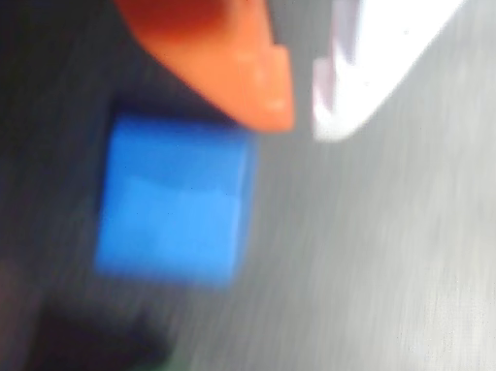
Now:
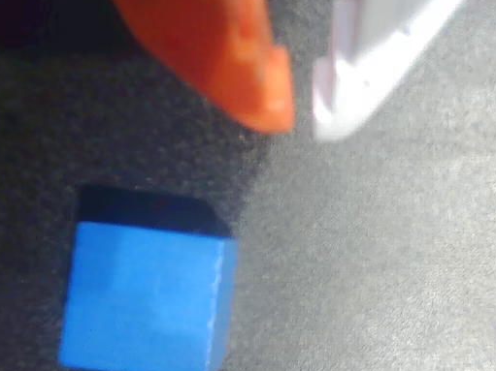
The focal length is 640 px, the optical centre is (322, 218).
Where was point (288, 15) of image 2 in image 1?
out of view
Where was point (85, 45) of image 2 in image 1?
out of view
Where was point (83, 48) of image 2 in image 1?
out of view
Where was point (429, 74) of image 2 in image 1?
out of view
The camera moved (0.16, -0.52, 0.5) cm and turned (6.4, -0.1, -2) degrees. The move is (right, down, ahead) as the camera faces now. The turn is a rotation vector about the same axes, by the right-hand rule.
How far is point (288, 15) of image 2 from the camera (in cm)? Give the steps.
In image 1: out of view, so can't triangulate
Depth by eye ~ 11.6 cm
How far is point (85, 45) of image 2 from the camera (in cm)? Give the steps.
In image 1: out of view, so can't triangulate
Depth by eye ~ 11.8 cm
